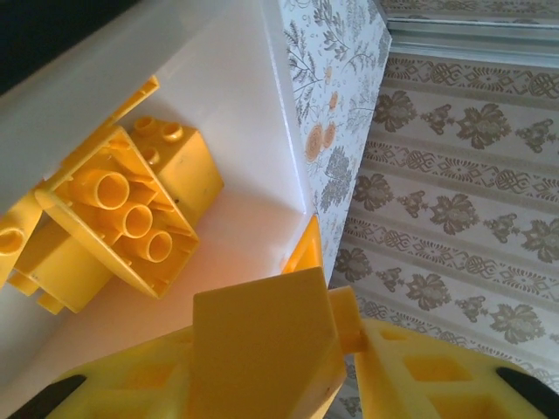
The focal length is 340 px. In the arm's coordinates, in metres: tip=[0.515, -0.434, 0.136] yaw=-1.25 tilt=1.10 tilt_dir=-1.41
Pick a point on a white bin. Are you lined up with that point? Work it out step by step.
White bin: pixel (236, 96)
Going straight down, the gripper lands at: (108, 256)
Gap right in the image ≈ 0.049 m
Gap up in the image ≈ 0.048 m
Image right, in the arm's axes = (cos(yaw), sin(yaw)) = (cos(-1.25), sin(-1.25)) = (0.315, -0.949)
Image up, in the arm's axes = (-sin(yaw), cos(yaw)) = (0.949, 0.315)
Move = gap right * image right + gap up * image up = 0.049 * (0.315, -0.949) + 0.048 * (0.949, 0.315) = (0.061, -0.031) m
New position = tip + move = (0.515, -0.434) + (0.061, -0.031) = (0.576, -0.465) m
Length of the move = sqrt(0.061^2 + (-0.031)^2) = 0.068 m
Lined up (within 0.02 m)? 0.068 >= 0.02, so no
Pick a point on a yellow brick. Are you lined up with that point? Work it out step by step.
Yellow brick: pixel (262, 336)
Going straight down, the gripper lands at: (108, 256)
Gap right in the image ≈ -0.016 m, after correcting for the viewing angle (in raw pixels, the point is right of the landing spot)
Gap up in the image ≈ 0.020 m, after correcting for the viewing angle (in raw pixels, the point is below the landing spot)
Image right, in the arm's axes = (cos(yaw), sin(yaw)) = (cos(-1.25), sin(-1.25)) = (0.315, -0.949)
Image up, in the arm's axes = (-sin(yaw), cos(yaw)) = (0.949, 0.315)
Move = gap right * image right + gap up * image up = -0.016 * (0.315, -0.949) + 0.020 * (0.949, 0.315) = (0.014, 0.021) m
New position = tip + move = (0.515, -0.434) + (0.014, 0.021) = (0.529, -0.413) m
Length of the move = sqrt(0.014^2 + 0.021^2) = 0.025 m
Lined up (within 0.02 m)? 0.025 >= 0.02, so no
